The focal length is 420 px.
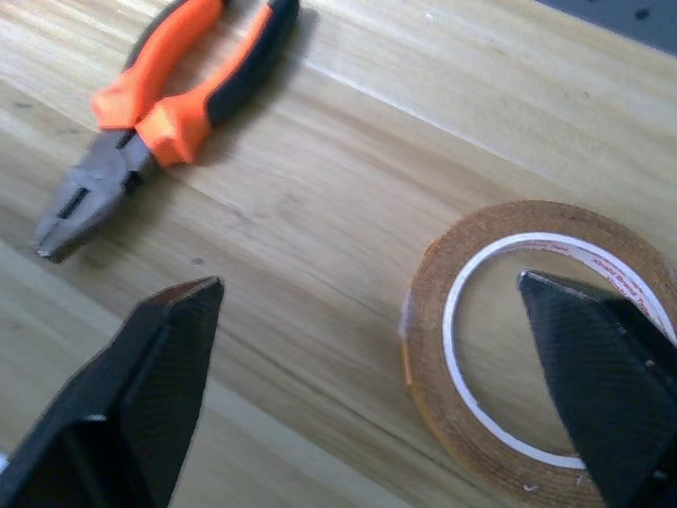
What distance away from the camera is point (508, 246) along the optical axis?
0.521ft

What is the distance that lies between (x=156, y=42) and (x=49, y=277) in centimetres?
10.4

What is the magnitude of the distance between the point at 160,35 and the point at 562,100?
178 mm

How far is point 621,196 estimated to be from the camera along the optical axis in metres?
0.169

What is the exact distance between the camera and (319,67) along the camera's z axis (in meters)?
0.191

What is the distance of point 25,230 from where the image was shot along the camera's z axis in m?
0.162

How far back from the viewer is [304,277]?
157 millimetres

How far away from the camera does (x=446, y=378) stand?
5.70 inches

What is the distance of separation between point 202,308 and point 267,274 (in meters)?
0.071

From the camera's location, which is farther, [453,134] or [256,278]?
[453,134]

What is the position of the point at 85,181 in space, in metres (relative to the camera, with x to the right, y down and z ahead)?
(-0.092, -0.026, 0.153)

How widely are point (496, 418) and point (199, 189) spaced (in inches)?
5.48

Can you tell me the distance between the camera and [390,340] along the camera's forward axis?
0.150m

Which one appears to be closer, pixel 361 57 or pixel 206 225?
pixel 206 225

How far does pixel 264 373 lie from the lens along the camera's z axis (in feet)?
0.479

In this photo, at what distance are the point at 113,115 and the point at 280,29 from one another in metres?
0.080

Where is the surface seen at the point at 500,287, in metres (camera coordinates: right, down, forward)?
(0.062, 0.013, 0.155)

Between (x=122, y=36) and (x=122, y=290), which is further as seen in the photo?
(x=122, y=36)

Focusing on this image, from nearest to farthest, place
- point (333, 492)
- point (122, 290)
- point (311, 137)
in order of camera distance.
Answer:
point (333, 492)
point (122, 290)
point (311, 137)

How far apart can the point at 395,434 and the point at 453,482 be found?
0.077 ft

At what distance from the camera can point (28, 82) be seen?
7.43 inches

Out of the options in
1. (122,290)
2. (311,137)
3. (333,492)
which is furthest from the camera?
(311,137)

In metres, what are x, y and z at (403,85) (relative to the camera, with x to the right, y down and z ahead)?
(0.031, -0.075, 0.189)
